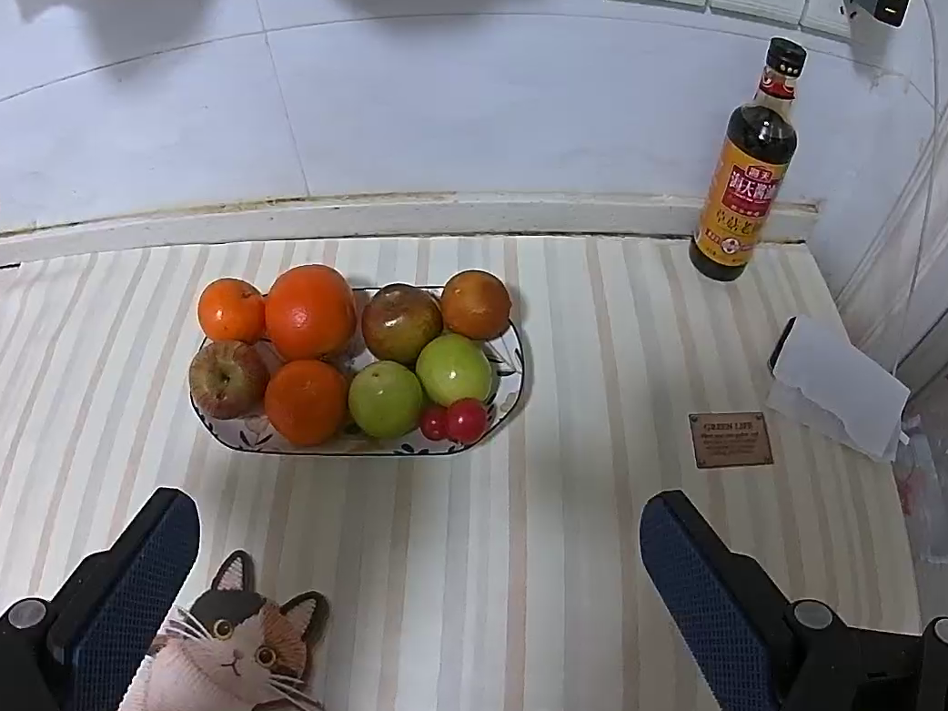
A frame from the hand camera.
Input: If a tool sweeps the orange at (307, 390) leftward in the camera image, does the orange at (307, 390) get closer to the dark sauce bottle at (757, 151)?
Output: no
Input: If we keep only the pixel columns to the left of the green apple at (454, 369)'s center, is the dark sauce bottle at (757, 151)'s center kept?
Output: no
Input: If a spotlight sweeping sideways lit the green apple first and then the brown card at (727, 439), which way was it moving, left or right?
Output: right
